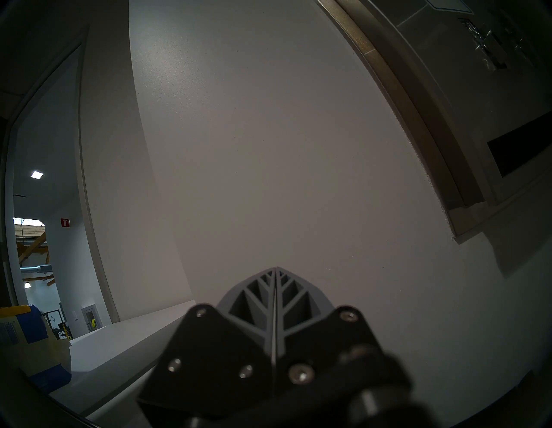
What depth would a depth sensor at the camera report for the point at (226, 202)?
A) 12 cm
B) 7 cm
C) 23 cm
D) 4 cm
C
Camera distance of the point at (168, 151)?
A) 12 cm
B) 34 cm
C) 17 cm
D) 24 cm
D
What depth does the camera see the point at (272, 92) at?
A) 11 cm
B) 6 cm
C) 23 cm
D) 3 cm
C
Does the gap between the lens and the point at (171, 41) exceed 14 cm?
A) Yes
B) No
A
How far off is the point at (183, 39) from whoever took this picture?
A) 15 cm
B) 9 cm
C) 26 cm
C
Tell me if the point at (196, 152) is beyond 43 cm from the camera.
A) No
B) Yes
A
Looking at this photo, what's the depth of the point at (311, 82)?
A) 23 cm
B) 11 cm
A
